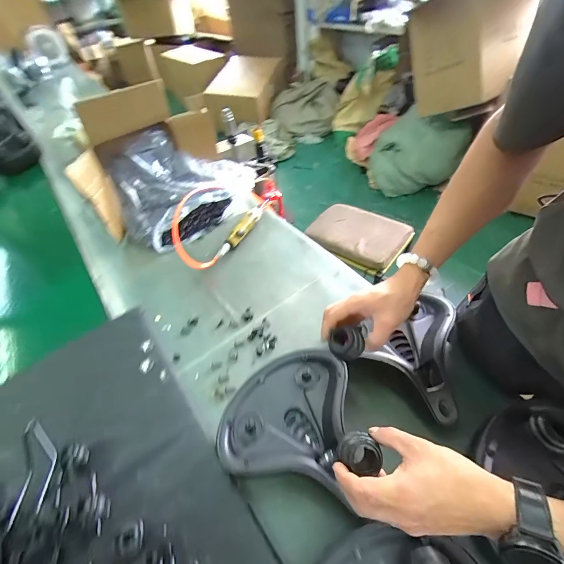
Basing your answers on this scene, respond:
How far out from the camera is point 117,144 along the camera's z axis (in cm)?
82.2

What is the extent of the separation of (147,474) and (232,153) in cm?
130.4

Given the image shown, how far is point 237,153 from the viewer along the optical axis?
1.40 m

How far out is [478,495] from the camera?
25.6cm

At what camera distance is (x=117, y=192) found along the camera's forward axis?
819 millimetres

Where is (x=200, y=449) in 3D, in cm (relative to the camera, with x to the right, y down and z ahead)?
(-13.8, 28.5, 50.3)

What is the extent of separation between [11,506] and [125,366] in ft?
0.79

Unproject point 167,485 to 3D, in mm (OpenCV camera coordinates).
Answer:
(-183, 323, 469)

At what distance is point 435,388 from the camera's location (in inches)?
18.85

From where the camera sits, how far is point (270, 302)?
696 millimetres

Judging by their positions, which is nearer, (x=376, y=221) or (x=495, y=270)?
(x=495, y=270)

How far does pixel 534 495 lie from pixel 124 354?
64.2 cm

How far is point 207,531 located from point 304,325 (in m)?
0.39

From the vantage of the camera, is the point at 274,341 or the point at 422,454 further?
the point at 274,341

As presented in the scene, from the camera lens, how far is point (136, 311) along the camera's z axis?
2.320 feet

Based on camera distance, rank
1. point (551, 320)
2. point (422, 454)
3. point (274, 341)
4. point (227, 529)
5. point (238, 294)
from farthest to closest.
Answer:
1. point (238, 294)
2. point (274, 341)
3. point (227, 529)
4. point (551, 320)
5. point (422, 454)

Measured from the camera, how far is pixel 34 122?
165.7 cm

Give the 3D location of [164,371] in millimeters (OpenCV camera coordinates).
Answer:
(-235, 180, 591)

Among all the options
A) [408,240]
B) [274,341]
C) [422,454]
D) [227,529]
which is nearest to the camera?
[422,454]

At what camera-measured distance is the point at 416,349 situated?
1.794ft

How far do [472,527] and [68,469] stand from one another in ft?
1.77

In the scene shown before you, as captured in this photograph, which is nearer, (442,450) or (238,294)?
(442,450)

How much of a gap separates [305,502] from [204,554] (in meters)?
0.16
